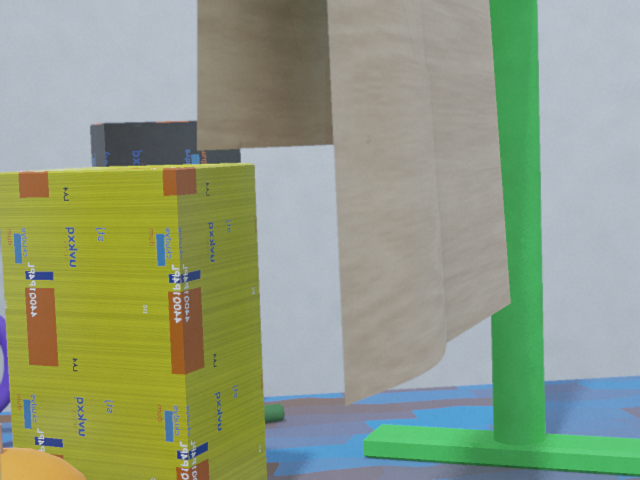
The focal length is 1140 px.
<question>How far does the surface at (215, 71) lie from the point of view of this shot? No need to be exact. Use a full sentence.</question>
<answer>The estimated depth of the surface at (215, 71) from the camera is 12 inches.</answer>
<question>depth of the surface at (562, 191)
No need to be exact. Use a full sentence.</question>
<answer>Seen from the camera, the surface at (562, 191) lies at a depth of 113 inches.</answer>
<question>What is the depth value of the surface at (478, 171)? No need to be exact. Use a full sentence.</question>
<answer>From the look of it, the surface at (478, 171) is 16 inches from the camera.</answer>
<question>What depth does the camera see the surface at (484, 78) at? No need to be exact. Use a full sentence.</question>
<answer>The z-distance from the camera to the surface at (484, 78) is 17 inches.</answer>
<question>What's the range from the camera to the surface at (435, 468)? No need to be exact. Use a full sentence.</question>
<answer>The surface at (435, 468) lies at roughly 23 inches from the camera.</answer>
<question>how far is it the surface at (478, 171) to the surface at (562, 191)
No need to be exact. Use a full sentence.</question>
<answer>distance from the surface at (478, 171) to the surface at (562, 191) is roughly 100 inches</answer>
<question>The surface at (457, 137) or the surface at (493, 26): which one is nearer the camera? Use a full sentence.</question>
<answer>In the comparison between the surface at (457, 137) and the surface at (493, 26), the closer to the camera is the surface at (457, 137).</answer>
